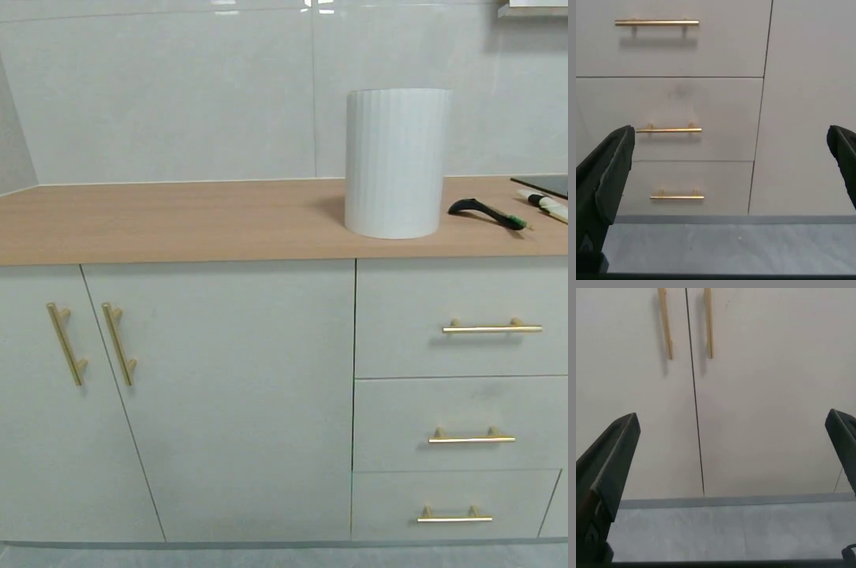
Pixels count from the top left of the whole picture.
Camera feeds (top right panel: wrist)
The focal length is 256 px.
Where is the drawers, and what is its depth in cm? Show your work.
Location: (660, 100)
Endpoints: (582, 120), (757, 120)
Apparent span = 757 - 582 = 175 px
Actual span ~ 40.0 cm
Distance from the camera = focal length * actual span / apparent span = 256 * 40.0 / 175 = 58.5 cm
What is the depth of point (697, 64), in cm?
50.5
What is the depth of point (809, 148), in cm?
62.6
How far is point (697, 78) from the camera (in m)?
0.522
